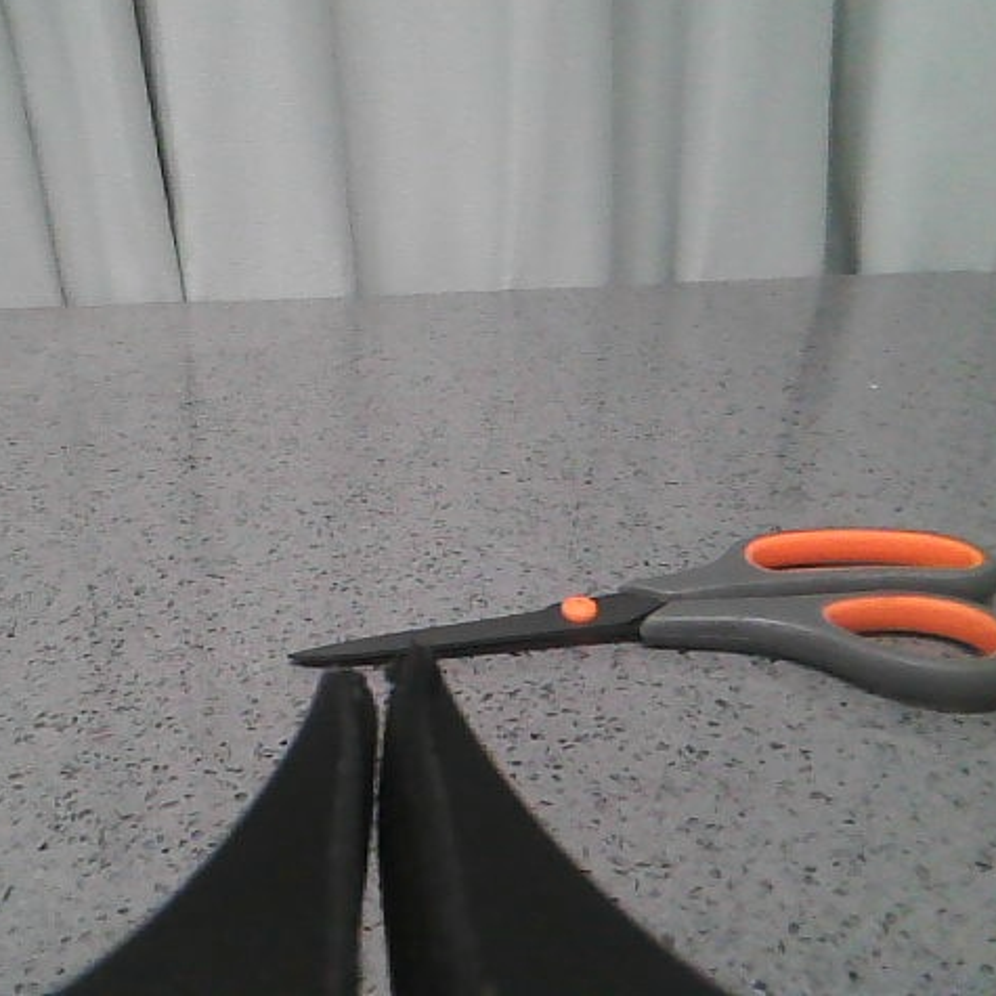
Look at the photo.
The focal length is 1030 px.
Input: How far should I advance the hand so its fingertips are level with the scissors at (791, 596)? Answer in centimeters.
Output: 16.6 cm along the approach axis.
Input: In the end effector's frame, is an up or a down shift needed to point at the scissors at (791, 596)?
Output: Move down.
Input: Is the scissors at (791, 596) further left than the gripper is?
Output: No.
